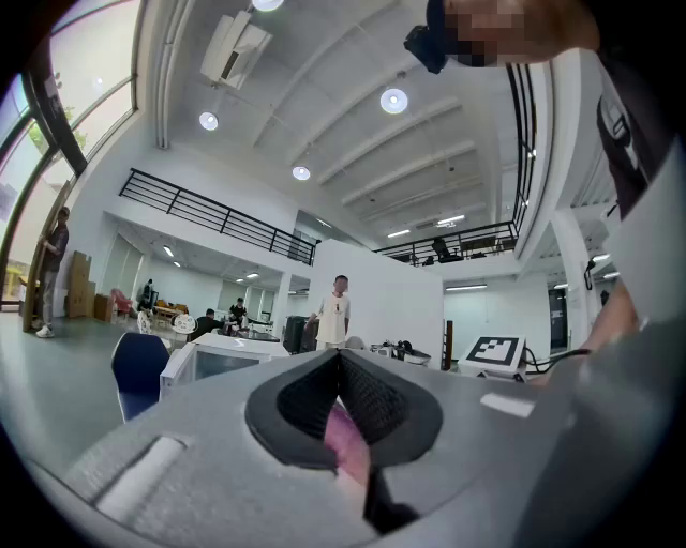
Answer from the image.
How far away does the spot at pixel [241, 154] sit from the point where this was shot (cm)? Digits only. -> 401.7
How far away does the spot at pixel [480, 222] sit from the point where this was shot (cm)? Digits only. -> 564.2
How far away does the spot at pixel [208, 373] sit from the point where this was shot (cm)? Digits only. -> 53.1
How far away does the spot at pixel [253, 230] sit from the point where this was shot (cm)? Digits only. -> 425.7
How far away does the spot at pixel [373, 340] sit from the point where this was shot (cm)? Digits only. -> 293.3
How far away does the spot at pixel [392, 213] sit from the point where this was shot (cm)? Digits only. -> 648.0
